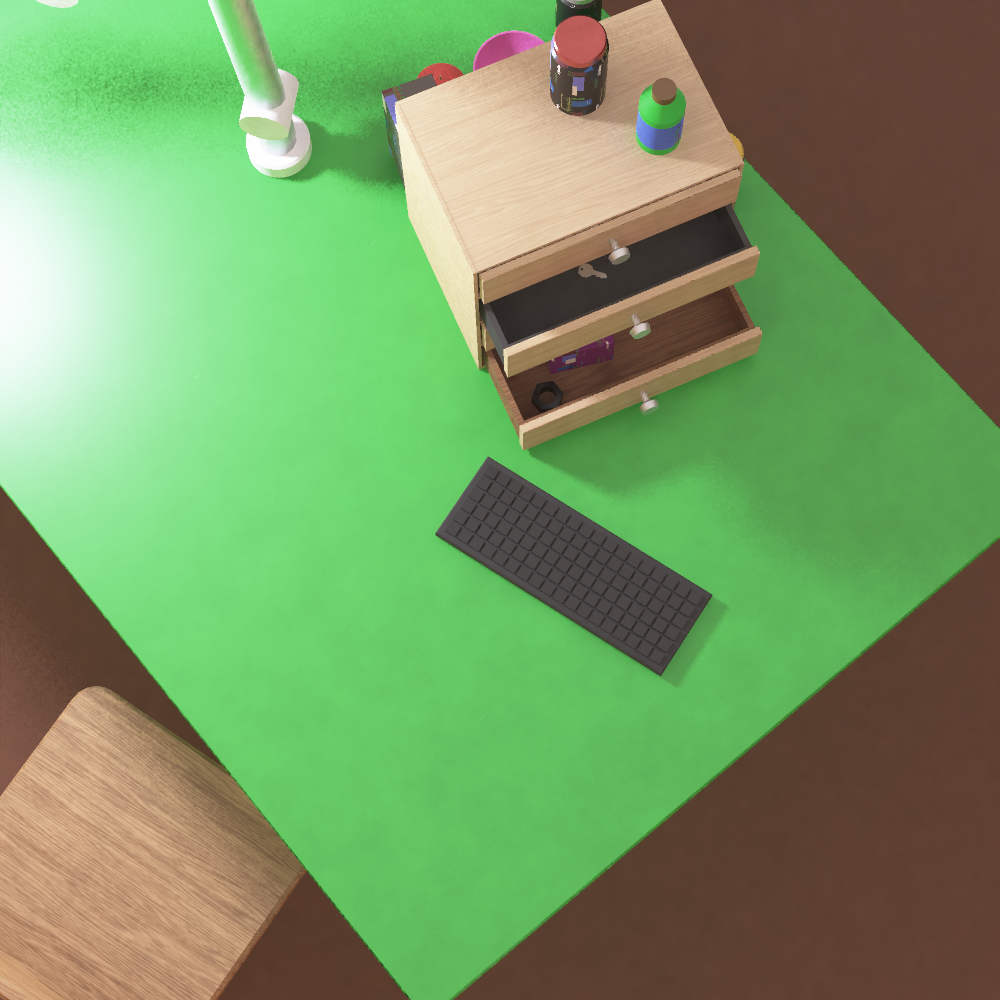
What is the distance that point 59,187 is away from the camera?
308.4 cm

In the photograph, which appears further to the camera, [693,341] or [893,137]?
[893,137]

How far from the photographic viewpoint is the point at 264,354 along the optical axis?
300.8 centimetres

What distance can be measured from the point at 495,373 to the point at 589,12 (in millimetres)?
549

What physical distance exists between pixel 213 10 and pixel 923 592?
119.6 centimetres

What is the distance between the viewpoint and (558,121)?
272.5 centimetres

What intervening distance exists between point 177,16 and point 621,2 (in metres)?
1.20

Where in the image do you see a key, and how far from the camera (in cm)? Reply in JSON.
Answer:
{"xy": [590, 272], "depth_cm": 284.2}

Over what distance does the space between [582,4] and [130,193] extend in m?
0.69

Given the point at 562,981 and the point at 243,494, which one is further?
the point at 562,981

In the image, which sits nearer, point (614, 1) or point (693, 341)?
point (693, 341)

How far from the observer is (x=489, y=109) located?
107.50 inches

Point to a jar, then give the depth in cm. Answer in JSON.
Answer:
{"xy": [578, 65], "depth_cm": 259.9}

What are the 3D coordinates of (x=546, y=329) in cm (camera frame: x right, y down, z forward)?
(5.9, -21.7, 275.9)

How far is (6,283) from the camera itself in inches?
119.79

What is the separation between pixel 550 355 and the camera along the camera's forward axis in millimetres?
2797

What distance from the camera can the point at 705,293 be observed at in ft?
9.28

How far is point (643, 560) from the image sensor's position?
2904mm

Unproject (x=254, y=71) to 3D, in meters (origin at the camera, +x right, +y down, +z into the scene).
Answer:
(-0.319, -0.557, 2.819)
